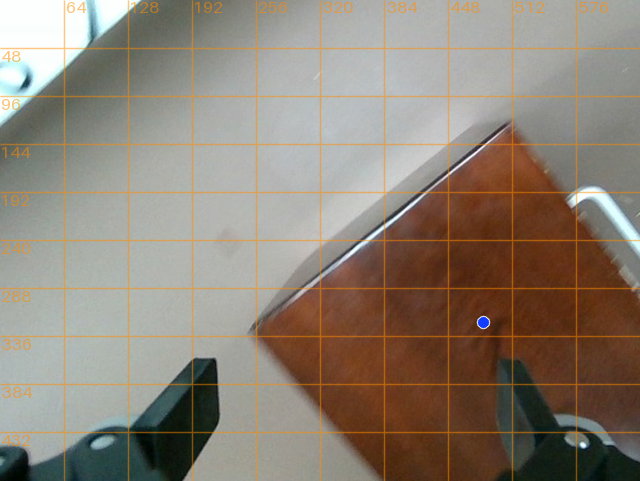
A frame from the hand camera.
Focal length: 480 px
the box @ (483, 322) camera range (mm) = 364
